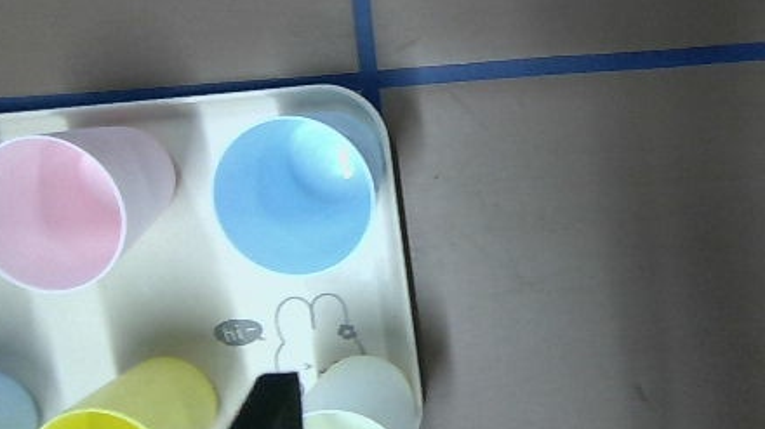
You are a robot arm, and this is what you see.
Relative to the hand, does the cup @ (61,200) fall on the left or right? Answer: left
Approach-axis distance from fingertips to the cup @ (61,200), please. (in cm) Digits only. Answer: 26.8
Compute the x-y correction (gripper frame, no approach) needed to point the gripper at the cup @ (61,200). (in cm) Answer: left by 24.6 and down by 2.8
